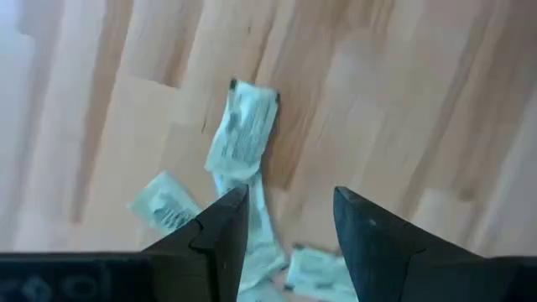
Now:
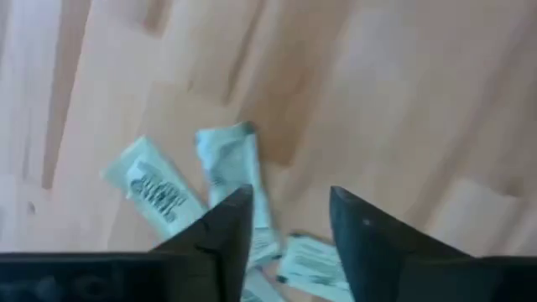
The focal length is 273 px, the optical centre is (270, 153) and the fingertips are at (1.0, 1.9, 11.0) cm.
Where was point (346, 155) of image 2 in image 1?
[335, 177]
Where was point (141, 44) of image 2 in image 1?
[161, 94]
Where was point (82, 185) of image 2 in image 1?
[109, 217]
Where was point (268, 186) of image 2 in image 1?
[272, 207]
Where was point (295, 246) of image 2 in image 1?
[299, 256]
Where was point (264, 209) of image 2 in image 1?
[270, 226]
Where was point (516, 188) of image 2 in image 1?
[473, 193]
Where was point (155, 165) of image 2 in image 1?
[175, 195]
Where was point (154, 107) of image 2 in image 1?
[173, 146]
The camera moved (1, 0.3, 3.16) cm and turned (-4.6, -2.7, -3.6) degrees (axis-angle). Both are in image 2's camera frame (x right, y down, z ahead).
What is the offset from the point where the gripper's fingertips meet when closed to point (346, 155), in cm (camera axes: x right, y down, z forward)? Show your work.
In image 1: (335, 177)
Lens distortion: small
With the camera's turn undone = (335, 177) rotated by (4.6, 2.7, 3.6) degrees = (347, 160)
Parallax in y = 160 - 155 = 5 px, too small to triangulate
Depth by eye ≈ 15.2 cm
Right of the camera = (x - centre x) · depth / focal length = (346 - 270) · 15.2 / 273 = 4.2 cm
Down from the camera = (y - centre y) · depth / focal length = (155 - 153) · 15.2 / 273 = 0.1 cm
Offset = (right, down, depth) - fingertips = (4.2, 0.1, 15.2) - (1.0, 1.9, 11.0) = (3.2, -1.8, 4.2) cm
Between the fingers? no
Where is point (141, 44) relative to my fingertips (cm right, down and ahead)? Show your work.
In image 1: (161, 94)
Lens distortion: small
With the camera's turn undone = (161, 94) rotated by (4.6, 2.7, 3.6) degrees = (178, 65)
Parallax in x = 178 - 141 = 37 px
Pixels from centre = 178 - 270 = -92 px
Depth = (focal length · move right - pixels from centre · move ahead) / parallax = (273 · 1 - (-92) · 3.16) / 37 = (273 - (-290.72)) / 37 = 563.72 / 37 = 15.2 cm
Right of the camera = (x - centre x) · depth / focal length = (141 - 270) · 15.2 / 273 = -7.2 cm
Down from the camera = (y - centre y) · depth / focal length = (44 - 153) · 15.2 / 273 = -6.1 cm
Offset = (right, down, depth) - fingertips = (-7.2, -6.1, 15.2) - (1.0, 1.9, 11.0) = (-8.2, -8.0, 4.2) cm
Between the fingers? no
